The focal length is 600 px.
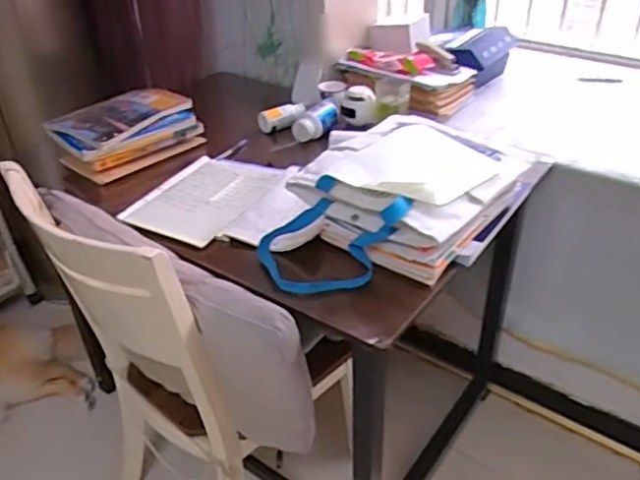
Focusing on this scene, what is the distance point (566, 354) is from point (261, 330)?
2.891 ft

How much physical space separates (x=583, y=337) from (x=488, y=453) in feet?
1.169

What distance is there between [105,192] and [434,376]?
0.909 metres

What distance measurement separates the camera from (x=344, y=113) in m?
1.294

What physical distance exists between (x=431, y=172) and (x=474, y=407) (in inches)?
32.05

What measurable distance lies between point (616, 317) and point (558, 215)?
10.80 inches

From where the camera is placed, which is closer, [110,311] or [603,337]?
[110,311]

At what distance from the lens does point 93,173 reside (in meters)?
1.229

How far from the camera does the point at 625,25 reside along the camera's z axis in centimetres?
153.9

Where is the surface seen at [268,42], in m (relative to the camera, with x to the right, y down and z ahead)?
(-0.127, -0.492, 1.503)

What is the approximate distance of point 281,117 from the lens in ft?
4.330

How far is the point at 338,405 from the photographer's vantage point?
1411 mm

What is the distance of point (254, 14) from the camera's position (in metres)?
1.605

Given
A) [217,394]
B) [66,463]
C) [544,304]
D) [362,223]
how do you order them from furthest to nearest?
[66,463] → [544,304] → [217,394] → [362,223]

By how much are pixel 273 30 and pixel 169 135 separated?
408 mm

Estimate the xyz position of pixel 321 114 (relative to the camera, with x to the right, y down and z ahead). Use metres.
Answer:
(0.004, -0.266, 1.273)

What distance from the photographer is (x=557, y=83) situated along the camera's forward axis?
4.590ft

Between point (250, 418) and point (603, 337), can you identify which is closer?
point (250, 418)

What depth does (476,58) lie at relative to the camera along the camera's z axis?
1354mm

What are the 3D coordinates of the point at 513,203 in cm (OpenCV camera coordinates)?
(32.5, -6.2, 100.0)

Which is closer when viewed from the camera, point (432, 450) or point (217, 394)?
point (217, 394)

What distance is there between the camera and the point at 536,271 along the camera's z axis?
4.353 ft

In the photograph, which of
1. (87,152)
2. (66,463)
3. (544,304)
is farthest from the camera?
(66,463)
